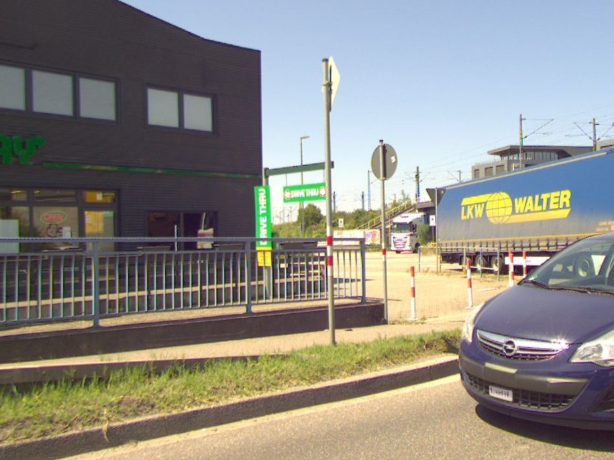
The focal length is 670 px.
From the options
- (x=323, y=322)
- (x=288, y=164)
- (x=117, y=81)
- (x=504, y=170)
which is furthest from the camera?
(x=504, y=170)

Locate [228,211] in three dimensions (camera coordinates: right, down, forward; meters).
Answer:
(-2.39, -0.55, 20.50)

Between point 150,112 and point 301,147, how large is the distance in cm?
3871

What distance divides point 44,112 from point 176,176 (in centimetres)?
396

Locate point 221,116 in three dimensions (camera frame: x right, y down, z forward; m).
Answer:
(-2.61, -3.34, 20.39)

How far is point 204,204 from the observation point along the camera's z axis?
784 inches

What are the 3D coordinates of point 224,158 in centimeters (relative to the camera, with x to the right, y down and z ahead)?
(-251, -211, 2048)

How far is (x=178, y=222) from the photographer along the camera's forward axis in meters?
23.3

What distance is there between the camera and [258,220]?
17420 mm

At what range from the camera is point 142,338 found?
27.5 feet

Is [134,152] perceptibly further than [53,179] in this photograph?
Yes

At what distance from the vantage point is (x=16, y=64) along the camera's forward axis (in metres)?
16.4

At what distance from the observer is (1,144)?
1586cm

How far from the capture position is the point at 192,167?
1959 cm

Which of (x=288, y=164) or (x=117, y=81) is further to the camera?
(x=117, y=81)

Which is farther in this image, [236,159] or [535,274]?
[236,159]

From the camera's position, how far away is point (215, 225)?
20.3 meters

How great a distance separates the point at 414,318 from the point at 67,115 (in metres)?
10.6

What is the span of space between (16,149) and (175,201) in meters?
4.58

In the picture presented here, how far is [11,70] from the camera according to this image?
16295mm

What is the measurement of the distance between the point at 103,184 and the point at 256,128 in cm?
559

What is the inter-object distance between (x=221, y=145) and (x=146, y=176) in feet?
8.89

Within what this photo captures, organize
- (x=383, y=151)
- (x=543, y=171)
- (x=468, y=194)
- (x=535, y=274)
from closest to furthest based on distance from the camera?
1. (x=535, y=274)
2. (x=383, y=151)
3. (x=543, y=171)
4. (x=468, y=194)
